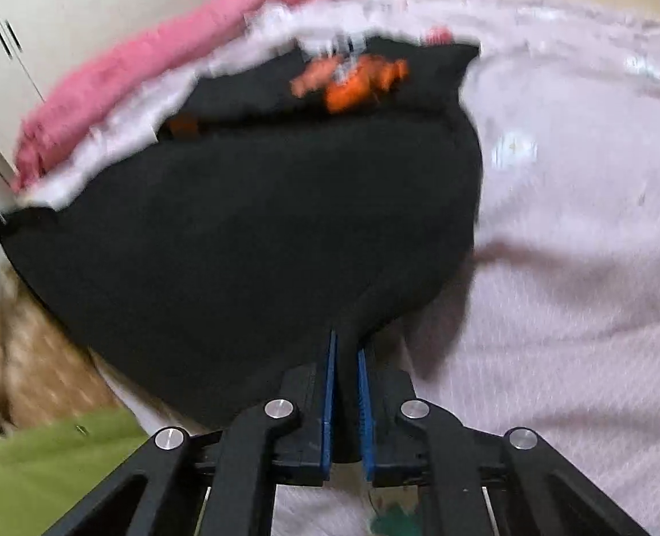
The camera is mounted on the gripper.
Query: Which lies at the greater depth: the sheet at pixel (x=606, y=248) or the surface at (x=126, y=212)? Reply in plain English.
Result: Between the sheet at pixel (x=606, y=248) and the surface at (x=126, y=212), the more distant from the lens is the surface at (x=126, y=212).
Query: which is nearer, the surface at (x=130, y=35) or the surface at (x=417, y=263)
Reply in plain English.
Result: Depth-wise, of the surface at (x=130, y=35) and the surface at (x=417, y=263), the nearer is the surface at (x=417, y=263).
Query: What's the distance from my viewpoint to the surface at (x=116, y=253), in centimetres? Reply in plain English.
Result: From where the picture was taken, the surface at (x=116, y=253) is about 24.9 centimeters away.
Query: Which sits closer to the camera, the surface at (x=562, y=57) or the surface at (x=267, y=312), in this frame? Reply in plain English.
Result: From the camera's viewpoint, the closer of the surface at (x=562, y=57) and the surface at (x=267, y=312) is the surface at (x=267, y=312).
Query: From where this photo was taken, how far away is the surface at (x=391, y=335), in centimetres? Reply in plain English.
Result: The picture puts the surface at (x=391, y=335) at a depth of 15.7 centimeters.
